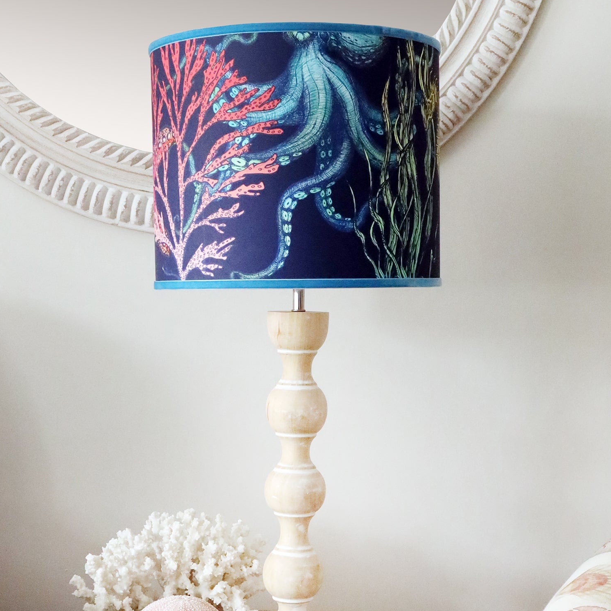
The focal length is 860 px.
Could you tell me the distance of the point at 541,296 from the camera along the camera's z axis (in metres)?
1.38

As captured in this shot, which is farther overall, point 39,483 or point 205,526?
point 39,483

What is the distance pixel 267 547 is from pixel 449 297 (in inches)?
19.6

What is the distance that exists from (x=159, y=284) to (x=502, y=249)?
621mm

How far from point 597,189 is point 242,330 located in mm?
599

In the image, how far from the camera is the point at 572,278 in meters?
1.38

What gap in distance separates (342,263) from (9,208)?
2.27ft

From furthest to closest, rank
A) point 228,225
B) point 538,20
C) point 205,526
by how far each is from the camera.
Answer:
point 538,20 → point 205,526 → point 228,225

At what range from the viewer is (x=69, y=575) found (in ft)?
4.58

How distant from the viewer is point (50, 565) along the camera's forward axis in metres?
1.39

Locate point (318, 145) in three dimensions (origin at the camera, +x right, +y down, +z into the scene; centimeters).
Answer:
(1, -17, 89)

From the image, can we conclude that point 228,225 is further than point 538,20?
No

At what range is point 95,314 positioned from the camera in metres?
1.37

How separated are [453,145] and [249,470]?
610 millimetres

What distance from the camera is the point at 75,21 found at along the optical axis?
1.34m

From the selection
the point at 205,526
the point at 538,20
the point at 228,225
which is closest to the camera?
the point at 228,225

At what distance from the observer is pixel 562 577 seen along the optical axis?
1397mm

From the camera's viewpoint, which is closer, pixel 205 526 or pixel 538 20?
pixel 205 526

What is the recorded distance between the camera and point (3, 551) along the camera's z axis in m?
1.39

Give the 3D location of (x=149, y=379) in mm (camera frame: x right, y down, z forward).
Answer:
(-253, 120, 1384)

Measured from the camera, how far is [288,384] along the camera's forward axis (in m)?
1.08

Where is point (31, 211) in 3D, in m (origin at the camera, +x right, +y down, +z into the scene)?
(-0.44, -0.15, 1.35)

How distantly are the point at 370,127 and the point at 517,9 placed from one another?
54 cm
